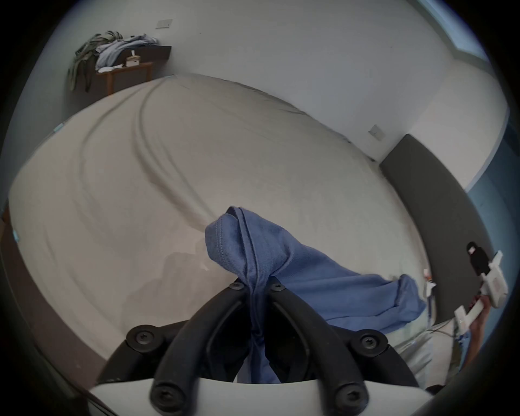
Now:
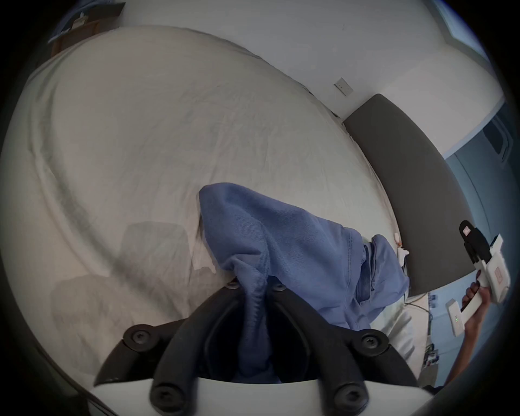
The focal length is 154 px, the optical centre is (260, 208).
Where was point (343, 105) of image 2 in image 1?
[378, 150]
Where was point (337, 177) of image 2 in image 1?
[377, 234]
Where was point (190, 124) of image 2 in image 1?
[306, 221]
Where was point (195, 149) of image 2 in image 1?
[313, 239]
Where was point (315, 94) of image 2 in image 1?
[353, 142]
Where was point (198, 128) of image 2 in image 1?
[310, 223]
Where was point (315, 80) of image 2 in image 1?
[353, 129]
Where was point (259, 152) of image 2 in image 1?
[337, 233]
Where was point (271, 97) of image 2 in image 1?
[331, 174]
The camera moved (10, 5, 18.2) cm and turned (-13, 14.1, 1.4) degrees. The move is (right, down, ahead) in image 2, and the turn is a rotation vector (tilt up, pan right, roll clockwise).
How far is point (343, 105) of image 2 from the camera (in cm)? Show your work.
Same point in image 1: (378, 150)
Lens distortion: too large to triangulate
Estimated depth ≈ 105.2 cm
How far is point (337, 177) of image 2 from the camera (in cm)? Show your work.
Same point in image 1: (377, 234)
Lens distortion: too large to triangulate
Estimated depth ≈ 34.2 cm
